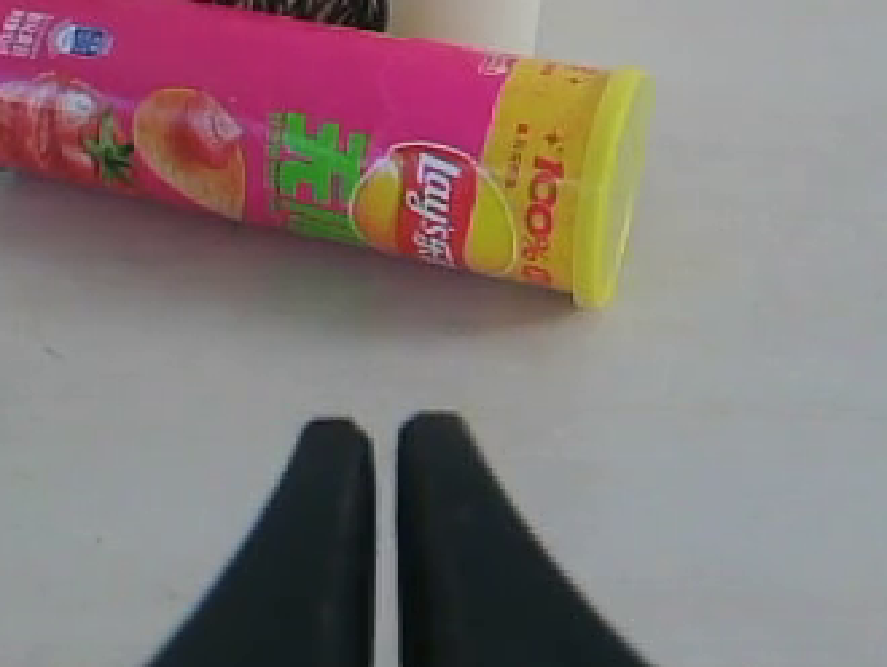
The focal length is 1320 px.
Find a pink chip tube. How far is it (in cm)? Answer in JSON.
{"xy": [307, 135], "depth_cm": 38.3}
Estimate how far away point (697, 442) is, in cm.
35.5
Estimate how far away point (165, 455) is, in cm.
35.3
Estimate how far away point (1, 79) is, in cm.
41.3
